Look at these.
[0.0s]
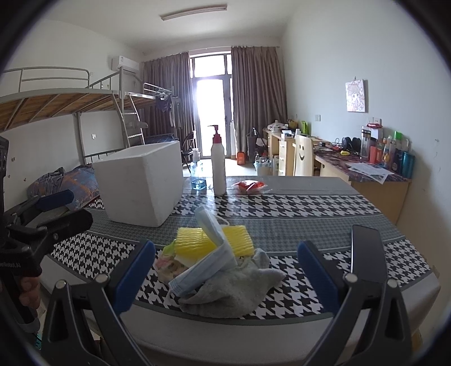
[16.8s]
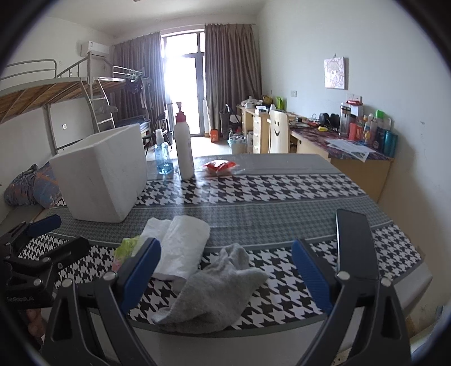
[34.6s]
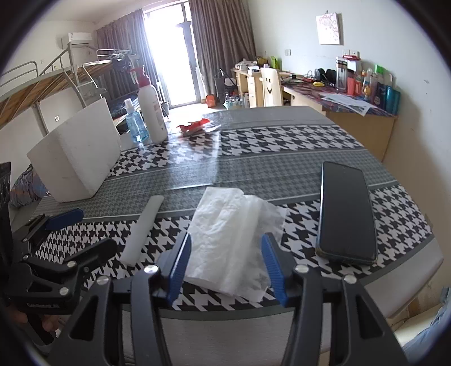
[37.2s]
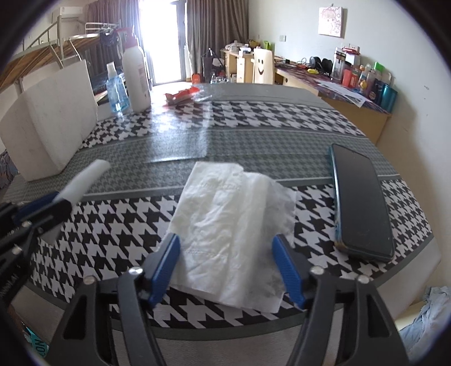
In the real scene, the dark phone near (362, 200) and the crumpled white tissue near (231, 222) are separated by 14.0 centimeters, point to point.
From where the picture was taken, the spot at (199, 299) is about 10.0 centimeters away.
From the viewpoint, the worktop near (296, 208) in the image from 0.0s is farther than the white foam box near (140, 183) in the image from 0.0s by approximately 9.3 centimeters.
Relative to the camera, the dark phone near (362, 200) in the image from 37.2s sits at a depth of 13.8 centimeters.
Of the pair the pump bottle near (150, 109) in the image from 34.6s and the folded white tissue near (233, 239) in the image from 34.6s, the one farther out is the pump bottle.
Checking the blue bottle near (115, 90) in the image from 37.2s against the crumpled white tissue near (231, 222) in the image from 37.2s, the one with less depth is the crumpled white tissue.
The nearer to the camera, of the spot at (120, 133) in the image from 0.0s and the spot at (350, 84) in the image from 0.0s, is the spot at (350, 84) in the image from 0.0s.
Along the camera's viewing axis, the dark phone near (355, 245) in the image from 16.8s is 20.6 centimeters out.
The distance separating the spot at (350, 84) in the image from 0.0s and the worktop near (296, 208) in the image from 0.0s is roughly 154.6 centimeters.
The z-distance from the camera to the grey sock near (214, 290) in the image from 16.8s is 15.2 centimeters.
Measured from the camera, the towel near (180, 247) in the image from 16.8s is 21.7 centimeters away.
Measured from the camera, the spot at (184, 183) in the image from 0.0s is 59.9 centimeters away.
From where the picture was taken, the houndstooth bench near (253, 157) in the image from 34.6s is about 28.7 centimeters away.
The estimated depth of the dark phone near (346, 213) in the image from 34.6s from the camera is 16.3 centimeters.
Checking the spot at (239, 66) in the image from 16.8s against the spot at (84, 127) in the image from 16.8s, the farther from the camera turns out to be the spot at (239, 66) in the image from 16.8s.
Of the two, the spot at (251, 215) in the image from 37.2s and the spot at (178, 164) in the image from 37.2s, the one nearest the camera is the spot at (251, 215) in the image from 37.2s.
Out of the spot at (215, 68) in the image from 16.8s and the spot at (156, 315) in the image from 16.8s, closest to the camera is the spot at (156, 315) in the image from 16.8s.
